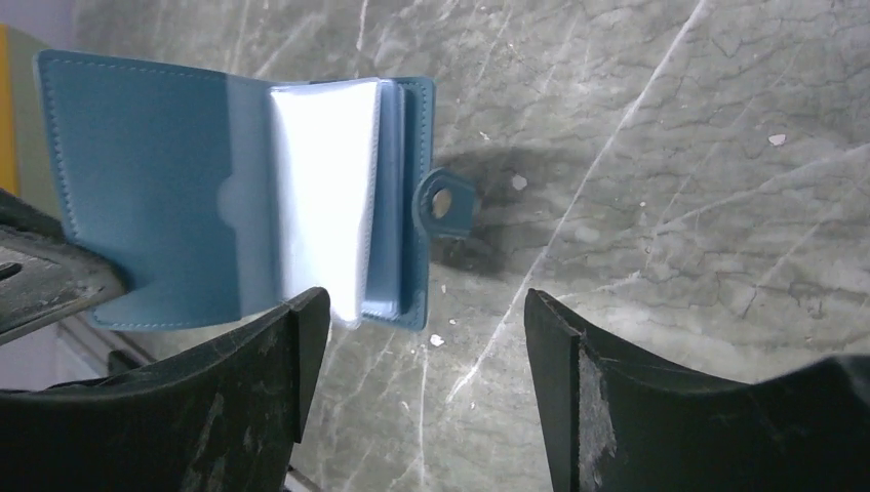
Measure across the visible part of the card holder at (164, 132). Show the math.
Physical span: about 15.1 cm
Opposite edges: (57, 190), (473, 190)
Span in the image = 473 - 57 = 416 px
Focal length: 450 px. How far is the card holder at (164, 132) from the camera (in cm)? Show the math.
Distance from the camera = focal length * physical span / span in the image = 450 * 15.1 / 416 = 16.3 cm
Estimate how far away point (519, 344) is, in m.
0.212
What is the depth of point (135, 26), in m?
0.436
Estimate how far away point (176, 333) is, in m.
0.414
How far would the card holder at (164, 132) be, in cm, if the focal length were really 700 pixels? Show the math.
Distance from the camera = focal length * physical span / span in the image = 700 * 15.1 / 416 = 25.4 cm
